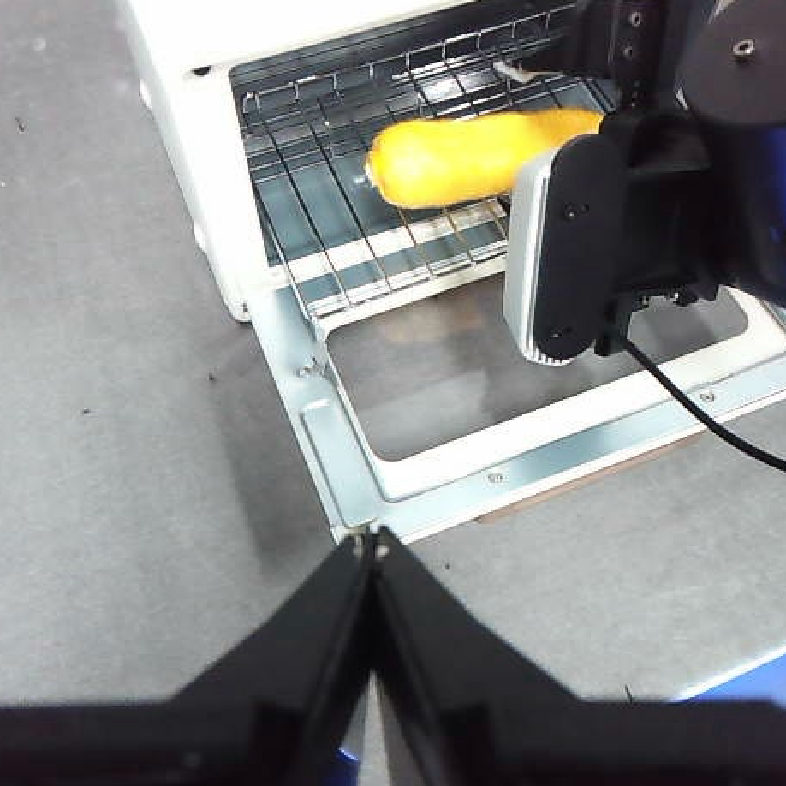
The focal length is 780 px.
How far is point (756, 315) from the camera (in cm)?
42.9
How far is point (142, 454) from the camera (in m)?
0.437
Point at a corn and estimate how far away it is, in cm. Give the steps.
Pixel: (470, 154)
Edge pixels: (481, 115), (488, 197)
Apparent size = √((488 − 481)² + (197 − 115)²) = 82 px
Physical size ≈ 4.1 cm
Distance = focal length × physical size / apparent size = 780 × 4.1 / 82 = 39.0 cm
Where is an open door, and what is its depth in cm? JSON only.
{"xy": [375, 464], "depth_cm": 38.5}
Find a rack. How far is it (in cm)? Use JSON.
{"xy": [324, 206], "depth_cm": 45.0}
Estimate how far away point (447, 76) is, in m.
0.511
